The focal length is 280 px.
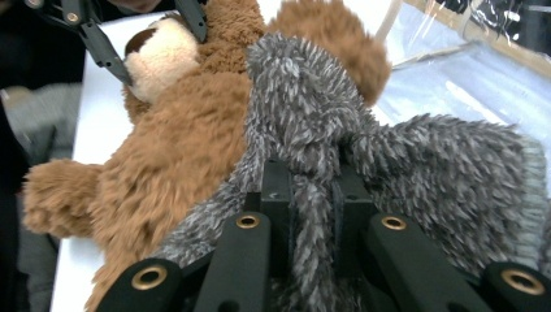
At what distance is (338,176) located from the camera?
8.6 cm

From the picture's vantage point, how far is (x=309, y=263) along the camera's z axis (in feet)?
0.24

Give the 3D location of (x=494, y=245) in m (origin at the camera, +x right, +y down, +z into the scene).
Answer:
(0.060, 0.024, 0.076)

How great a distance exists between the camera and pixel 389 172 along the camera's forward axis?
8.9cm

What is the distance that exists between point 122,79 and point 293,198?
0.17 meters

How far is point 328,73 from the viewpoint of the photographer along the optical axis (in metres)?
0.11

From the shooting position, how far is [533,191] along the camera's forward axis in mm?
75

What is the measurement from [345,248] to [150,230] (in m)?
0.09

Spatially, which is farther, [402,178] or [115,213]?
[115,213]

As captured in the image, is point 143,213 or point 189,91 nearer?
point 143,213

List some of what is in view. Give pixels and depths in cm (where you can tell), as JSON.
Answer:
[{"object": "bear", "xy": [176, 150]}, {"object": "grey garment", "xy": [422, 176], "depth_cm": 8.6}]

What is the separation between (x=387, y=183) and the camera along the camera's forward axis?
90 mm

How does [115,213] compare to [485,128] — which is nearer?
[485,128]

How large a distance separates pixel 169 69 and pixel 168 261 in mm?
158

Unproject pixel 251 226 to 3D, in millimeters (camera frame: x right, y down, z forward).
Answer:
(-6, 17, 67)

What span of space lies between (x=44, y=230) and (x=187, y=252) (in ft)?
0.50

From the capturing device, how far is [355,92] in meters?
0.11

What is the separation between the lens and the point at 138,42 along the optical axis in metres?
0.19
